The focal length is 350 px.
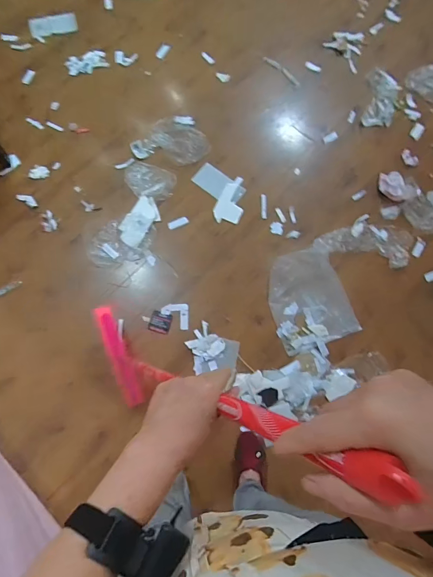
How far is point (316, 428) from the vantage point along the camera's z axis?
8.36 inches

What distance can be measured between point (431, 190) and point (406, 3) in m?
1.037

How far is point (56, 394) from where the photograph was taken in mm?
1176

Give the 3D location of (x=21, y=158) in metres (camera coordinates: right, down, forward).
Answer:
(-0.767, -0.510, 1.378)

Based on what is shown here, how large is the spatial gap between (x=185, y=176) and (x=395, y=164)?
0.854 m

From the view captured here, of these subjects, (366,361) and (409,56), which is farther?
(409,56)

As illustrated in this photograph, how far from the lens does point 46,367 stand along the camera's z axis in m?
1.202

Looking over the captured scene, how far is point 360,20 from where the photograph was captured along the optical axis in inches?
63.26

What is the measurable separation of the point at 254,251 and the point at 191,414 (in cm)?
101.7

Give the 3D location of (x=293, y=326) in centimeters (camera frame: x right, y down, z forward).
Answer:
(27.6, 13.7, 125.6)

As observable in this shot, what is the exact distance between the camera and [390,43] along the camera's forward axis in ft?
5.745

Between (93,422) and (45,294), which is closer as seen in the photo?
(93,422)

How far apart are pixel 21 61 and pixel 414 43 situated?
5.962 feet

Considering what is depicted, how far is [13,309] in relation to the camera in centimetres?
124.1

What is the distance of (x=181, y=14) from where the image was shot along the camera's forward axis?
5.081ft

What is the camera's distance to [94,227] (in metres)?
1.310

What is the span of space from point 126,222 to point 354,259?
871 mm

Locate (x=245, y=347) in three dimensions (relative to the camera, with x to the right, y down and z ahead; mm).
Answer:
(103, 209, 1252)

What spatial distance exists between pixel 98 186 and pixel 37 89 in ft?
1.657

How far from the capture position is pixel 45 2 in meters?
1.626

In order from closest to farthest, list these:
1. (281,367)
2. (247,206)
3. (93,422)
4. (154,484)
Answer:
(154,484)
(93,422)
(281,367)
(247,206)

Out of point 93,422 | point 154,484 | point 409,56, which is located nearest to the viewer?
point 154,484

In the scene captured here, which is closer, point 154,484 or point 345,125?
point 154,484
